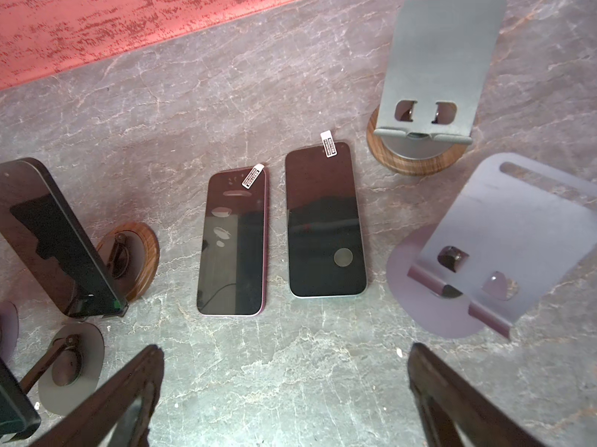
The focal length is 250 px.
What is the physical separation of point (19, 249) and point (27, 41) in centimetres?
46.6

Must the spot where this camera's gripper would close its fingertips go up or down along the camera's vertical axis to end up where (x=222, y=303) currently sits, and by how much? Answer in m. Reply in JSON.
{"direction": "down", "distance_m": 0.024}

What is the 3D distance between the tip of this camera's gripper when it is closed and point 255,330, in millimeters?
152

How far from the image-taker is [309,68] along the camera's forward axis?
320 millimetres

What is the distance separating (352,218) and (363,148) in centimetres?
7.8

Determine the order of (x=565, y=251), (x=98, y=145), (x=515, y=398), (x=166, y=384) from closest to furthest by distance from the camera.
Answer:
1. (x=565, y=251)
2. (x=515, y=398)
3. (x=166, y=384)
4. (x=98, y=145)

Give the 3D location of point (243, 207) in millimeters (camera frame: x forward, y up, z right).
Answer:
(267, 17, -60)

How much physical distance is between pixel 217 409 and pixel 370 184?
0.242 meters

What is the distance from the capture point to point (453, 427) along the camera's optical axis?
0.081m

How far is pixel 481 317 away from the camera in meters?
0.155

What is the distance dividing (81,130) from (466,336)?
55.3cm

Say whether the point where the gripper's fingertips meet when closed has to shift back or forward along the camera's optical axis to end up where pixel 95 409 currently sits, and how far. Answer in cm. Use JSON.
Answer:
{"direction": "back", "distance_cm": 3.2}

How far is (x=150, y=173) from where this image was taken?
32.0 cm

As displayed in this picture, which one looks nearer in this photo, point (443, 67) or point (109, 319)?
point (443, 67)

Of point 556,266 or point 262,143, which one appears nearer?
point 556,266

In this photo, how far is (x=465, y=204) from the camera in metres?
0.151

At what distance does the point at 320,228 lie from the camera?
24.5 centimetres

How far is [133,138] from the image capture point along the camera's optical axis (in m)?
0.346

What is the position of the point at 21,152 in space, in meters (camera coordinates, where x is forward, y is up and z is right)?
(0.391, 0.113, -0.473)

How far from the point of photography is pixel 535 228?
13.8 centimetres

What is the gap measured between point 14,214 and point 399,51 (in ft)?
1.093

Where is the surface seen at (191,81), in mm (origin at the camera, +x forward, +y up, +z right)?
(357, 198, -159)

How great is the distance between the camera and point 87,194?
33.0cm

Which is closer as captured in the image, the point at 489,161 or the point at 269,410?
the point at 489,161

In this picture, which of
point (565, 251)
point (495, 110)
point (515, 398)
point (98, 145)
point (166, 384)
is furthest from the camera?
point (98, 145)

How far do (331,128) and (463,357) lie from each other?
0.760 ft

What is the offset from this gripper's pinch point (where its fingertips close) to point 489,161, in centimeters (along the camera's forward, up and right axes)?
(4.6, 7.9, 10.9)
